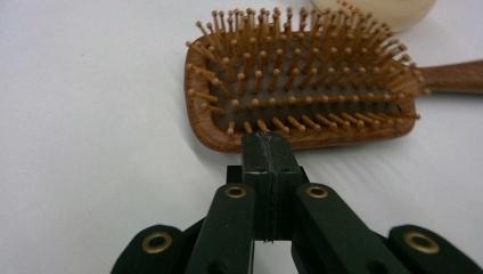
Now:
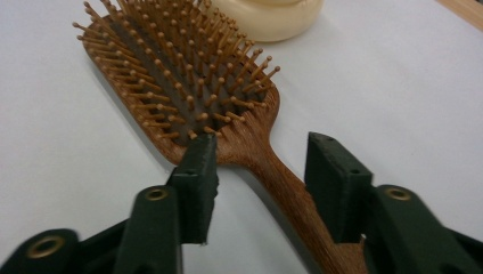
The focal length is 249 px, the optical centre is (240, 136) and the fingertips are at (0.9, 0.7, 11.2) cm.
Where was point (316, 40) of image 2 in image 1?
[424, 35]
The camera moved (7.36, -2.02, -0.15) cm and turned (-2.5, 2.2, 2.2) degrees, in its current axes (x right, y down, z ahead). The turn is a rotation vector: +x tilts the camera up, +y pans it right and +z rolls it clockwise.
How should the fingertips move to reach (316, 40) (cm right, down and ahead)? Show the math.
Match in image 1: (424, 35)
Lens distortion: small
Corrected for the turn = (424, 35) rotated by (2.5, -2.2, -2.2) degrees = (409, 18)
Shift in x = 409 − 316 = 93 px
Pixels from centre = 409 − 240 = 169 px
Depth = (focal length × move right − pixels from centre × move ahead) / shift = (249 × 7.36 − 169 × (-0.15)) / 93 = (1832.64 − (-25.35)) / 93 = 1857.99 / 93 = 20.0 cm
Right of the camera = (x − centre x) × depth / focal length = (316 − 240) × 20.0 / 249 = 6.1 cm
Down from the camera = (y − centre y) × depth / focal length = (40 − 136) × 20.0 / 249 = -7.7 cm
Offset = (right, down, depth) − fingertips = (6.1, -7.7, 20.0) − (0.9, 0.7, 11.2) = (5.2, -8.4, 8.8) cm
If I closed now, would that point be between the fingertips? no
